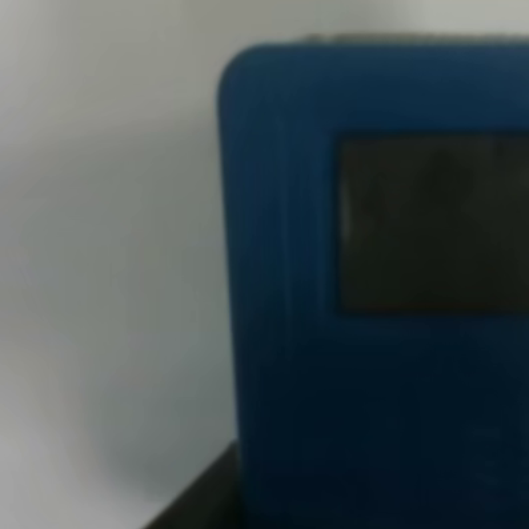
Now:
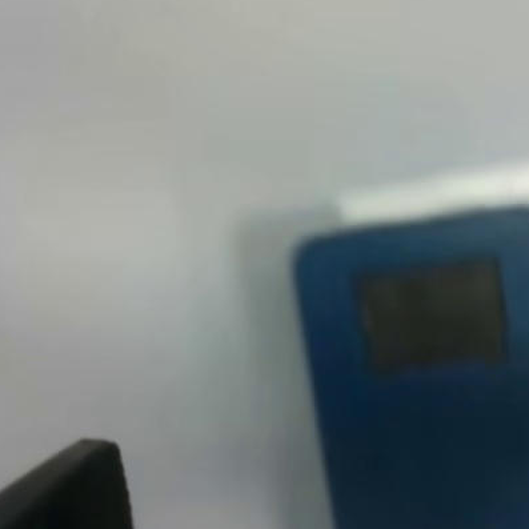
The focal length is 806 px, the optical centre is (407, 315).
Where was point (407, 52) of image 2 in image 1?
out of view
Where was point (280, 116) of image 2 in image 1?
out of view
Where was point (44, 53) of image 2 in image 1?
out of view
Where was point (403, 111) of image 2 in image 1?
out of view
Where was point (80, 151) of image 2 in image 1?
out of view
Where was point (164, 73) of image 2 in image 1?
out of view
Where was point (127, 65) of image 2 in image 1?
out of view
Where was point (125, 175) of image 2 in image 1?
out of view
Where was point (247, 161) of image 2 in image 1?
out of view
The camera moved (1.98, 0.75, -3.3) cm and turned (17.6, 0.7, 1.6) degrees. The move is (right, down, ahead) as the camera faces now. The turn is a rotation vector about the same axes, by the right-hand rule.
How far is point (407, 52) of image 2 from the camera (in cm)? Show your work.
In image 1: out of view, so can't triangulate
Depth by eye ≈ 23.5 cm
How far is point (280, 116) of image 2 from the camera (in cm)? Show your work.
In image 1: out of view, so can't triangulate
Depth by eye ≈ 23.3 cm
